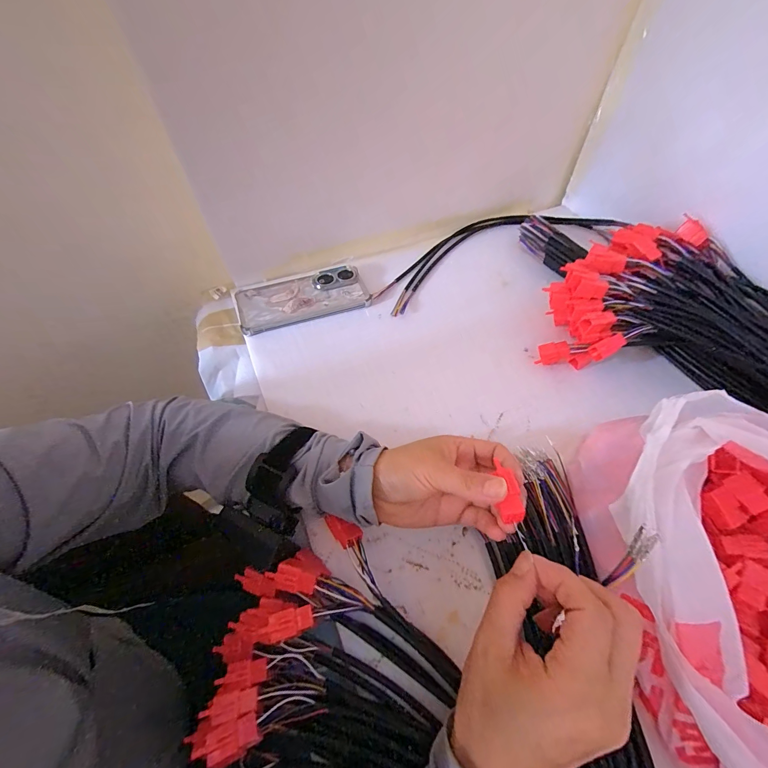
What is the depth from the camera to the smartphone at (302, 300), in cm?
45.3
